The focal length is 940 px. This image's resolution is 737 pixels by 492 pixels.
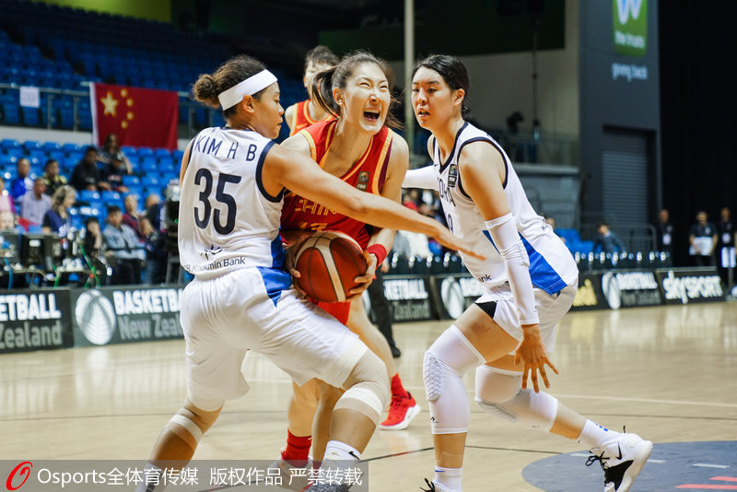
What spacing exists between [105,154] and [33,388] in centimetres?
760

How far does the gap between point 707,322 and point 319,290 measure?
39.1 feet

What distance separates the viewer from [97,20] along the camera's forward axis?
21859 millimetres

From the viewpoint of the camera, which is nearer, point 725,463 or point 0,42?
point 725,463

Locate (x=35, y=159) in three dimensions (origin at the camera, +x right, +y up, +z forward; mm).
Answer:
(-5197, 1344, 14641)

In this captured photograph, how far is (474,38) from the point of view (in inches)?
1032

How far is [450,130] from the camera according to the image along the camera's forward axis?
3.96 meters

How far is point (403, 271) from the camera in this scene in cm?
1397

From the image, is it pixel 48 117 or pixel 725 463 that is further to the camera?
pixel 48 117

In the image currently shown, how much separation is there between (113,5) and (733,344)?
19.3 metres

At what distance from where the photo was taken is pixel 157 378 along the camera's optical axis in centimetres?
813

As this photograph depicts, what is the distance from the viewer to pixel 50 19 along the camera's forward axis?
67.8ft

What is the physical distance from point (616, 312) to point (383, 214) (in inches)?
538

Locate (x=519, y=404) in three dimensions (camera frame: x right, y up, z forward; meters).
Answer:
(0.65, -0.69, 4.07)

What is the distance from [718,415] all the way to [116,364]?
5.64 metres

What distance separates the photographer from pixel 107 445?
5199 millimetres

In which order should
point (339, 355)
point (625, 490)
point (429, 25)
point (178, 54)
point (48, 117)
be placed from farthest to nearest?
point (429, 25), point (178, 54), point (48, 117), point (625, 490), point (339, 355)

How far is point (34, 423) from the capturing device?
5957 millimetres

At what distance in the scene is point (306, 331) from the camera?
3264mm

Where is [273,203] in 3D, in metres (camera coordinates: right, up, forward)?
(-0.34, 0.15, 3.39)

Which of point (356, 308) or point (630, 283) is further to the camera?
point (630, 283)

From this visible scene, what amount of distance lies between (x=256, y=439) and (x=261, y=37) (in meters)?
24.6

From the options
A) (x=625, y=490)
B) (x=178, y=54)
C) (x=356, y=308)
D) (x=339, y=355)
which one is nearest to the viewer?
(x=339, y=355)
